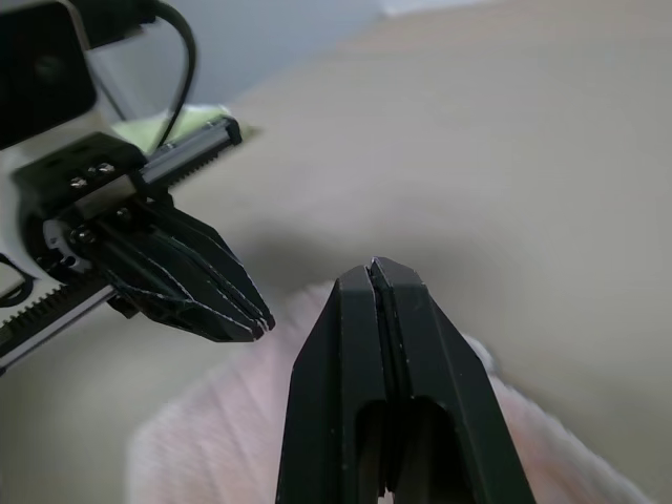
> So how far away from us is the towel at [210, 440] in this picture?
Around 18.9 centimeters
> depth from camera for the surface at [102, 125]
Around 15.3 centimeters
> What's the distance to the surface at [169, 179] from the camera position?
Around 16.3 centimeters
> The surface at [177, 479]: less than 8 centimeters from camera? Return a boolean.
False
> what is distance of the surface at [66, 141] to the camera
Around 14.5 centimeters
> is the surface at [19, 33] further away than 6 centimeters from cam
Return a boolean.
True
